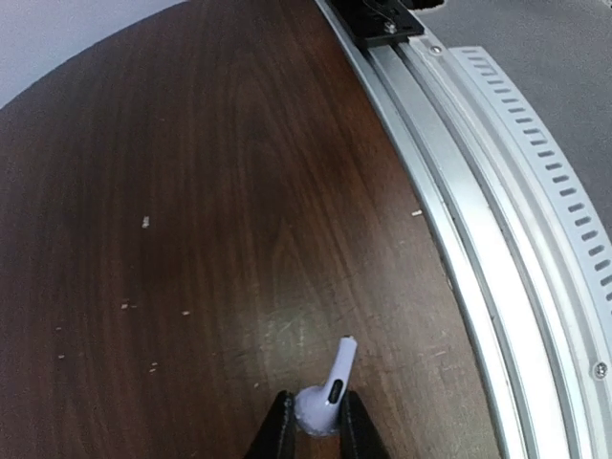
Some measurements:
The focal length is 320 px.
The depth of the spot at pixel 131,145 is 242 millimeters.
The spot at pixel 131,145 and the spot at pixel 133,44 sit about 203 millimeters from each other.
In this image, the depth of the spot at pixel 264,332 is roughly 172 millimeters.
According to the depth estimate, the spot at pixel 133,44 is 320 millimeters from the camera.
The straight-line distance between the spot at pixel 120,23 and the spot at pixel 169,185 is 407 millimeters.
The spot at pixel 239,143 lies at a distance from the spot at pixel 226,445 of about 198 millimeters.
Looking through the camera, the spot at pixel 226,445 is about 150 millimeters away.
